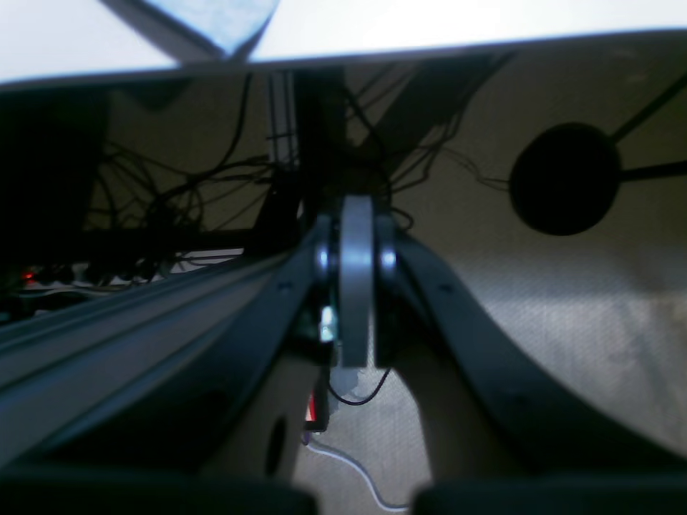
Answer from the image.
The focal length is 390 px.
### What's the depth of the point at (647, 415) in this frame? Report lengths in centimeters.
83.1 centimeters

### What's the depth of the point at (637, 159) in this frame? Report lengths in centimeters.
76.6 centimeters

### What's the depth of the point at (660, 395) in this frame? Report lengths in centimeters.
82.4 centimeters

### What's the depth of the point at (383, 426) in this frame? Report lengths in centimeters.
88.4 centimeters

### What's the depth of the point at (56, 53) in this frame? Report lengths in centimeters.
11.5 centimeters

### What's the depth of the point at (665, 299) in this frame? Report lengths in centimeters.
79.9 centimeters

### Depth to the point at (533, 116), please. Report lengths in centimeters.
76.9 centimeters

